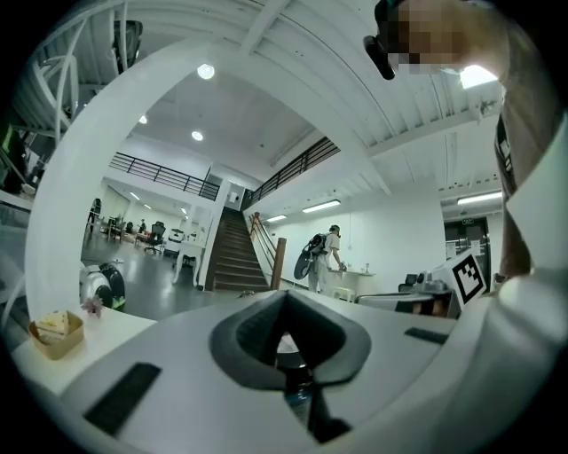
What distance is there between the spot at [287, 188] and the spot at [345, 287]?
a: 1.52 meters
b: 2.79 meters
b: 2.79 meters

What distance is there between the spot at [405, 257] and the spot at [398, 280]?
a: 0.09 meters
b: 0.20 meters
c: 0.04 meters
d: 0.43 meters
d: 0.43 meters

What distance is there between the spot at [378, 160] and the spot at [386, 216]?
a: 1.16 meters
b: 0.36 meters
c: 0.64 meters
a: 1.16 meters

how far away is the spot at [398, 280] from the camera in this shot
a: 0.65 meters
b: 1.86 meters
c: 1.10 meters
b: 1.86 meters

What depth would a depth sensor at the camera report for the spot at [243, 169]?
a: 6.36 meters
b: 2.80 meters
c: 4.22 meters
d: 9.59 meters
a: 6.36 meters

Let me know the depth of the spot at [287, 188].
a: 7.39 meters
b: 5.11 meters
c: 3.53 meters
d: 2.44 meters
c: 3.53 meters

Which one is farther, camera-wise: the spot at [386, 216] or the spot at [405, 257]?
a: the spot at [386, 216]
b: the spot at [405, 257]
a: the spot at [386, 216]

